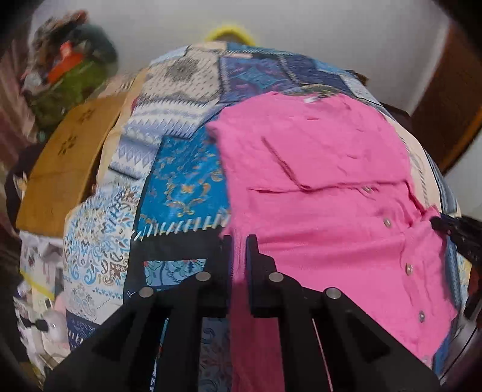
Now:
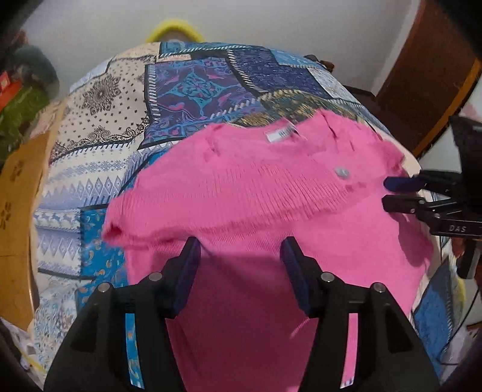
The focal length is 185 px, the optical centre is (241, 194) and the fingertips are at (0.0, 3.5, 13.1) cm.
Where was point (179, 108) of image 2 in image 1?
[245, 87]
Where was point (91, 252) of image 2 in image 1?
[162, 164]
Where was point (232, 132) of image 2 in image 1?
[282, 97]
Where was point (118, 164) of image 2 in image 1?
[195, 116]
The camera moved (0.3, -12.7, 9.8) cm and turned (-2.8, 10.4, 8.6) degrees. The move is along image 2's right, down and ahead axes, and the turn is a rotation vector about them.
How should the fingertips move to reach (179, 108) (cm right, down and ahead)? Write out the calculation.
Match in image 1: (245, 87)
Lens distortion: too large to triangulate
Depth ~ 27.7 cm
Right of the camera ~ -10.4 cm
Down from the camera ~ -14.6 cm
Offset = (right, down, depth) - fingertips = (-10.4, -14.6, 27.7) - (0.0, 3.5, 13.1) = (-10.4, -18.1, 14.6) cm
Between the fingers? no
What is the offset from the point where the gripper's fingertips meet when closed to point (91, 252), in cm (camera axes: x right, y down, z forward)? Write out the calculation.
Match in image 1: (162, 164)
Lens distortion: too large to triangulate
Depth ~ 19.0 cm
Right of the camera ~ -21.6 cm
Down from the camera ~ 8.3 cm
Offset = (right, down, depth) - fingertips = (-21.6, 8.3, 19.0) - (0.0, 3.5, 13.1) = (-21.6, 4.8, 5.9) cm
Between the fingers? no
